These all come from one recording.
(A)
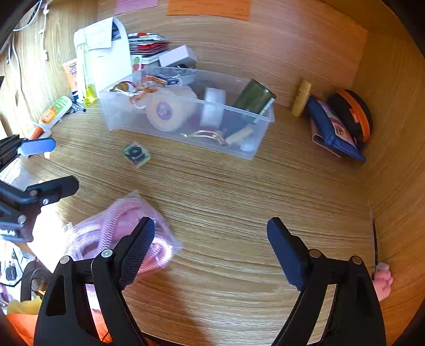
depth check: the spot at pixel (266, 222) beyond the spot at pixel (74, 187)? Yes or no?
yes
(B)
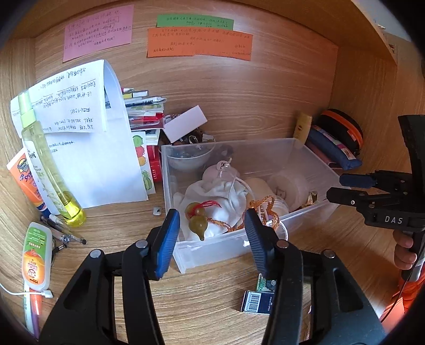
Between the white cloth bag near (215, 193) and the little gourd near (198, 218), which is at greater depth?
the white cloth bag
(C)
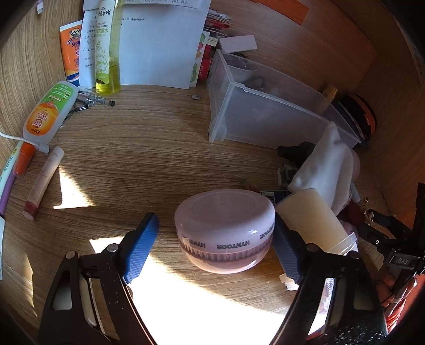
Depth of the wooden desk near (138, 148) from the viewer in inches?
approx. 6.2 in
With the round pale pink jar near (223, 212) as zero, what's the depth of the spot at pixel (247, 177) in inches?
approx. 3.1 in
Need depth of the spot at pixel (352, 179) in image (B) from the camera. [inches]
approx. 6.6 in
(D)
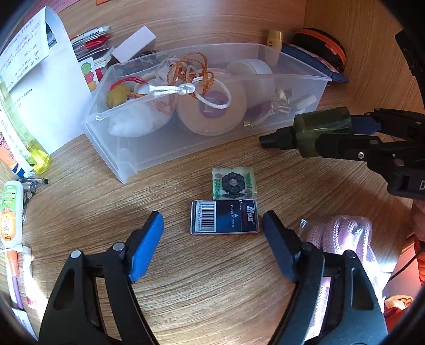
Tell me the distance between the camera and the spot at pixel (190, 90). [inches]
approx. 3.6 in
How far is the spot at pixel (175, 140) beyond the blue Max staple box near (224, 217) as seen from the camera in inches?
approx. 0.9 in
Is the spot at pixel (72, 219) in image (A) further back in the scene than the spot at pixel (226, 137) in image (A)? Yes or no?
no
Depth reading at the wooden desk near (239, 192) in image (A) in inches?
approx. 7.6 in
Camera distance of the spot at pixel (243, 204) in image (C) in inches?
approx. 3.7 in
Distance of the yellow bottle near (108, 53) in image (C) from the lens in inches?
approx. 5.8 in
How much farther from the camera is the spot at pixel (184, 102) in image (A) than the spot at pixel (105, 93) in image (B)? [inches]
2.0 in
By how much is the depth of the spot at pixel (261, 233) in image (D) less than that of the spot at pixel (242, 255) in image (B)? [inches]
2.8 in
